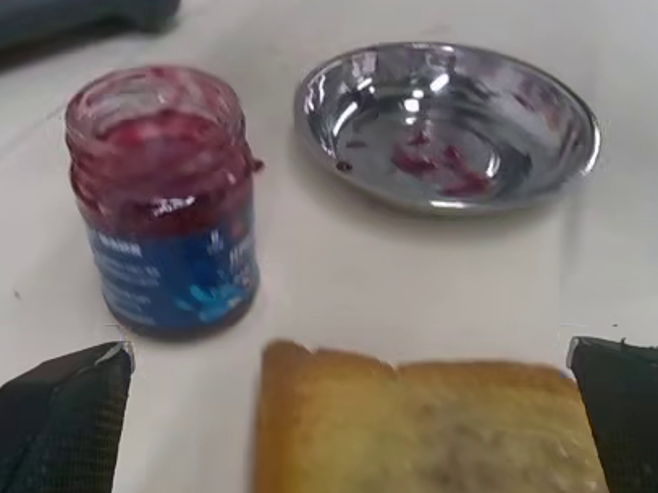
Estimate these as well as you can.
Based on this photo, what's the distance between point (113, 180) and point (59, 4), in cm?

25.1 centimeters

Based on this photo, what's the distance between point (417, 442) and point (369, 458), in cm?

1.5 centimeters

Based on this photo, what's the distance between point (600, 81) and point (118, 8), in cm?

29.2 centimeters

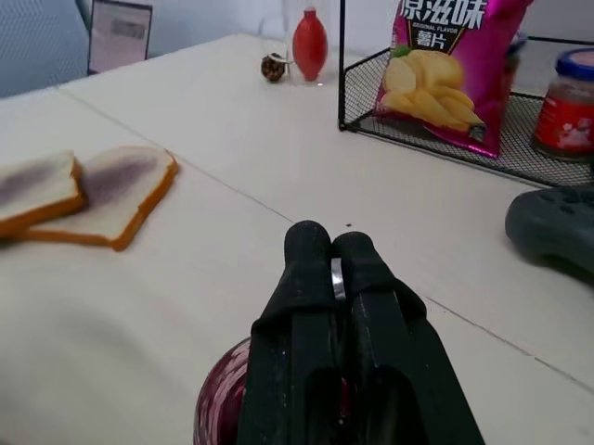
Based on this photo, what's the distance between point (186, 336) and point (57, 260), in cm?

13.7 centimeters

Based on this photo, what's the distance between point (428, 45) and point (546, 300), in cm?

23.0 centimeters

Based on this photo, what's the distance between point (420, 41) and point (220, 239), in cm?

24.9 centimeters

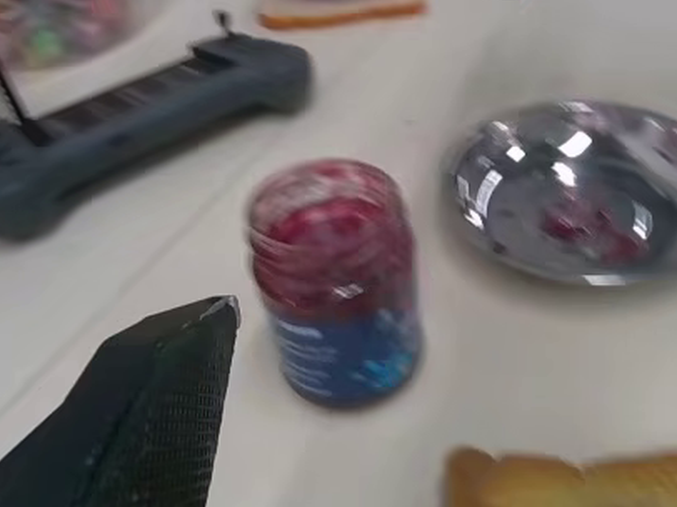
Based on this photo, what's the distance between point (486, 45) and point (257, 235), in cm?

34.2 centimeters

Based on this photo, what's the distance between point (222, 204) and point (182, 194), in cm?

2.8 centimeters

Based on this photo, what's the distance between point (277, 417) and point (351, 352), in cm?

4.7 centimeters

